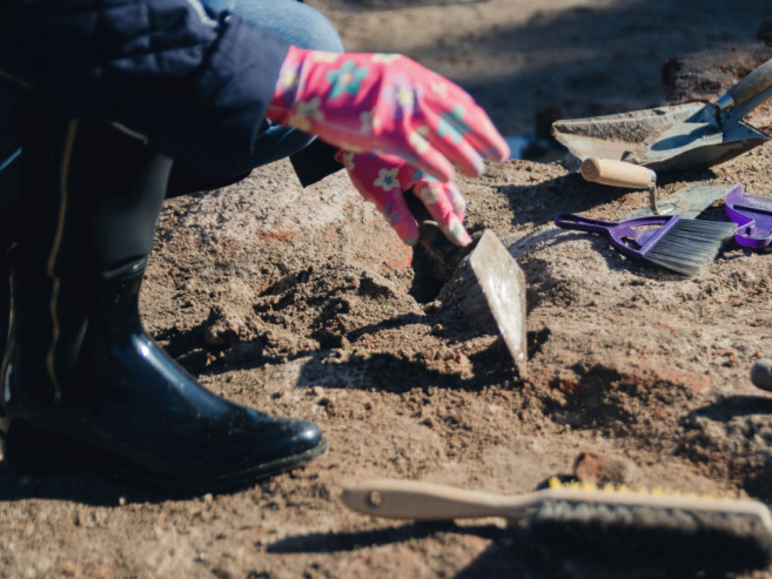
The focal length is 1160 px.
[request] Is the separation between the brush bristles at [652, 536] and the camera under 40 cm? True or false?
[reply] false
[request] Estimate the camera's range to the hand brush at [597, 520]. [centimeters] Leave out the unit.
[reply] 73.7
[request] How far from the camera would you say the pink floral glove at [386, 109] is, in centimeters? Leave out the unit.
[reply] 77.5
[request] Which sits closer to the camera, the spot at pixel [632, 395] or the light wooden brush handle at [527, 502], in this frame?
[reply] light wooden brush handle at [527, 502]
